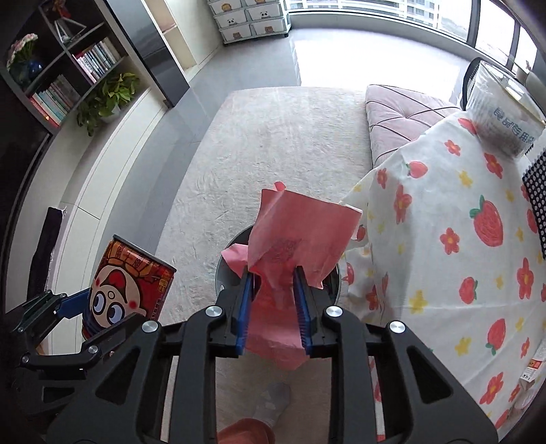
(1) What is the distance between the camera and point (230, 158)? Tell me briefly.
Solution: 85.3cm from the camera.
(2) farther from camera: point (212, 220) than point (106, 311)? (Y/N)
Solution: Y.
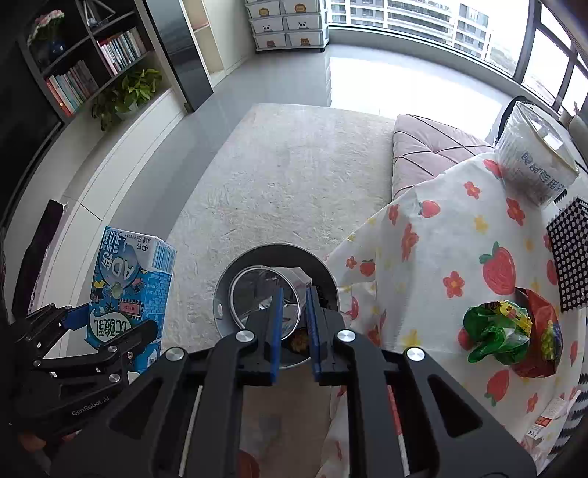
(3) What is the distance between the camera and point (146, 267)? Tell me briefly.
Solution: 13.9cm from the camera.
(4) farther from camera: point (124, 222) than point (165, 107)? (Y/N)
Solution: N.
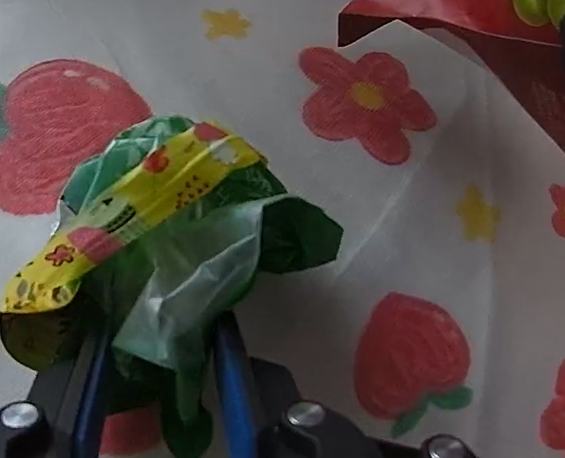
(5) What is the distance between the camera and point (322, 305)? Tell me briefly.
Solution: 16.3cm from the camera.
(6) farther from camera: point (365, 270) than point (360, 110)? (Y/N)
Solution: N.
